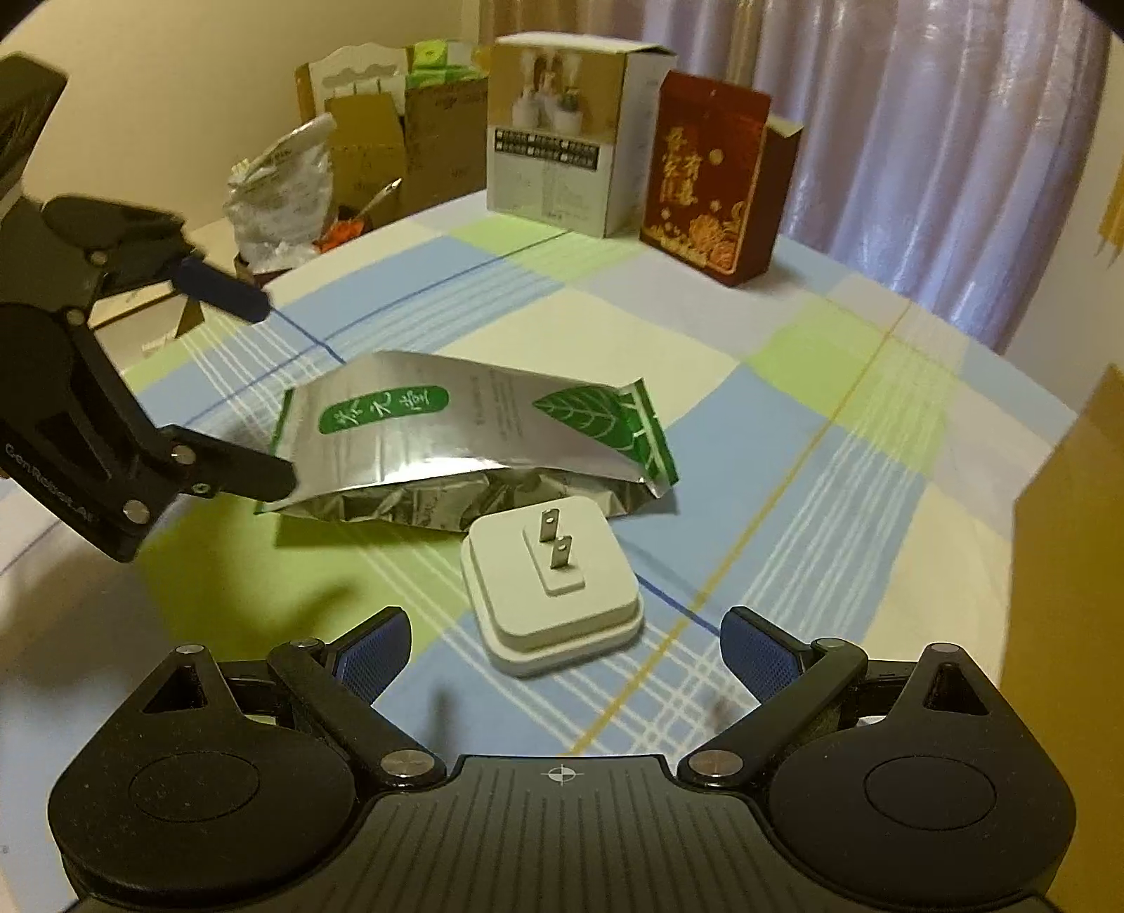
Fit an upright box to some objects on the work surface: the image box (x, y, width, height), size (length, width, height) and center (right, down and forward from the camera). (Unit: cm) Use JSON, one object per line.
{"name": "white power adapter", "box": [462, 497, 181, 179], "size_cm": [5.9, 5.7, 3.5], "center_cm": [-0.5, 4.8, 19.4]}

